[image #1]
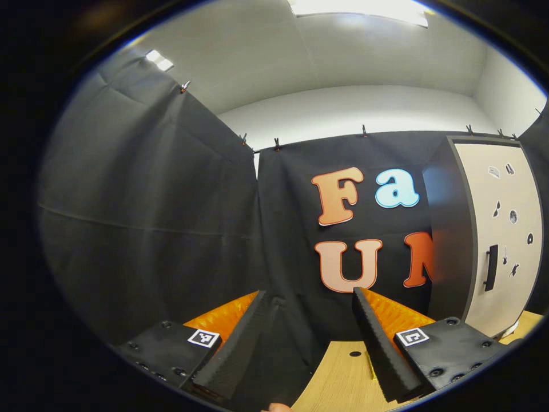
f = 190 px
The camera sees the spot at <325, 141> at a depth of 104 centimeters.
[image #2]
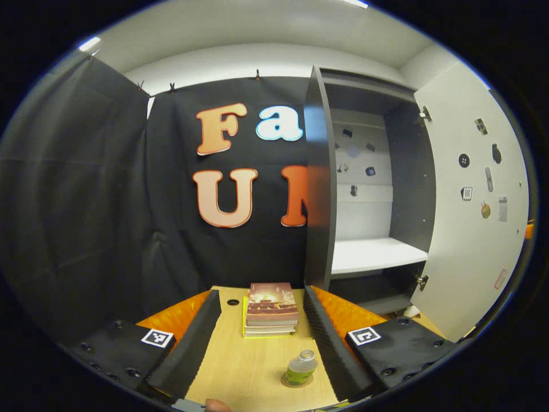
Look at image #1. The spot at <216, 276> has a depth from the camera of 61 centimeters.
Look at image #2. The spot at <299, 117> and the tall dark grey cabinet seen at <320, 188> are 58 centimeters apart.
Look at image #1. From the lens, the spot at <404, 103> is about 111 centimeters away.
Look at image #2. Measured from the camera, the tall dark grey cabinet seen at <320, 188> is 50 centimeters away.
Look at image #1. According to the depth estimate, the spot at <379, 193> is 82 centimeters from the camera.
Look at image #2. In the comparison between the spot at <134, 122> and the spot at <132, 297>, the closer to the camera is the spot at <132, 297>.
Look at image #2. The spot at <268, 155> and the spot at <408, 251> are 76 centimeters apart.
